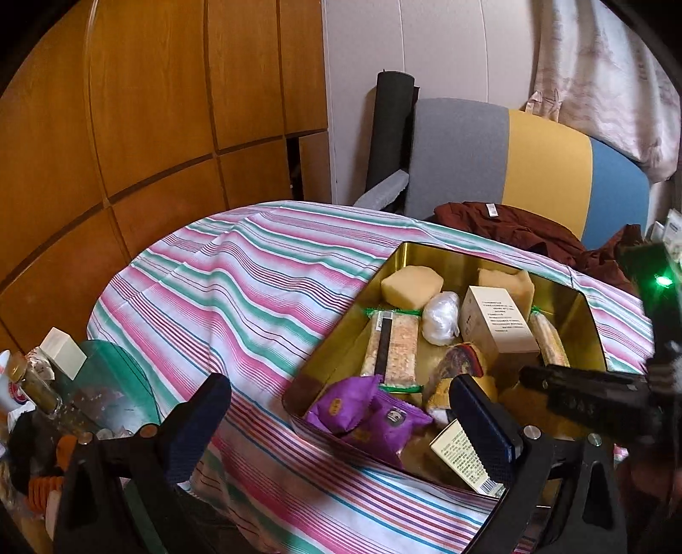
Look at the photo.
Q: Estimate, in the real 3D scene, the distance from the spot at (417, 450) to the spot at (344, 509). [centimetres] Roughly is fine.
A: Estimated: 7 cm.
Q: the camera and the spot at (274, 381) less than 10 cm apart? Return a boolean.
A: false
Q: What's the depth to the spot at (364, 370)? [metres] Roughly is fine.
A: Around 0.22 m.
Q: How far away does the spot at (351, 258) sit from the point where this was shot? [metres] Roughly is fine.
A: 0.40 m or so.
